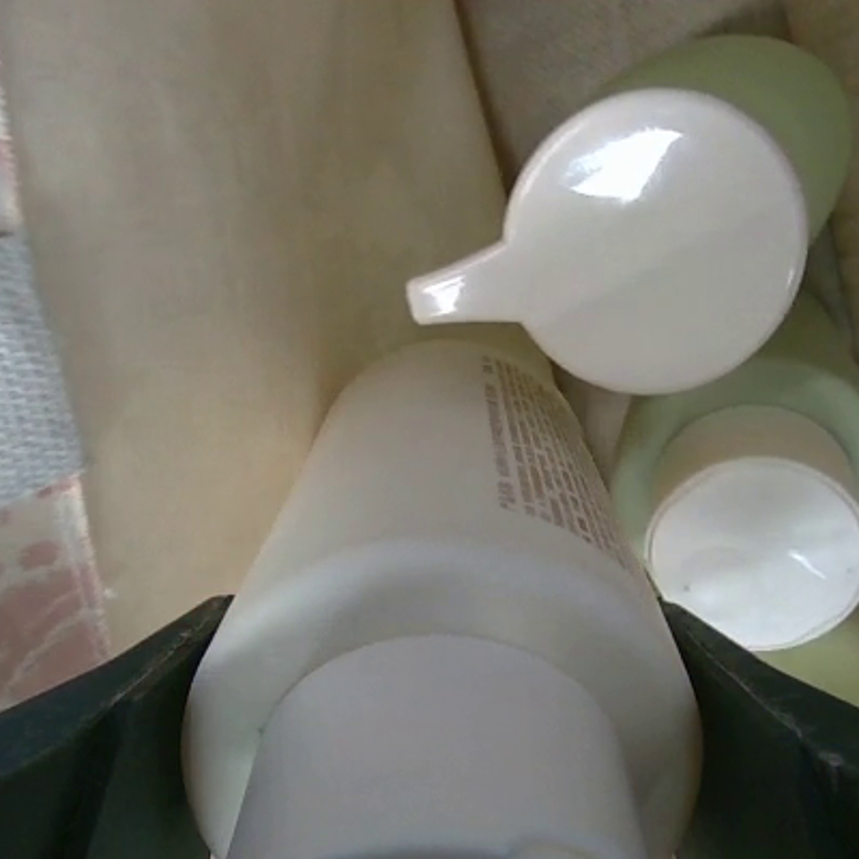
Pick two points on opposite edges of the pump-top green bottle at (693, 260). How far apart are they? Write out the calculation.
Physical size ~ 4.7 cm
Endpoints: (557, 131), (770, 334)
Size in the image = sqrt((770 - 557)**2 + (334 - 131)**2) = 294 px
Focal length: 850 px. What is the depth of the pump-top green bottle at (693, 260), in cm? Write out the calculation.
Distance = focal length * physical size / size in the image = 850 * 4.7 / 294 = 13.6 cm
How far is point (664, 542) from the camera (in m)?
0.19
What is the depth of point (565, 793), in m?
0.08
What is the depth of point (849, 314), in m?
0.28
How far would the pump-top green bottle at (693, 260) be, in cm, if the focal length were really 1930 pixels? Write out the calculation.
Distance = focal length * physical size / size in the image = 1930 * 4.7 / 294 = 30.9 cm
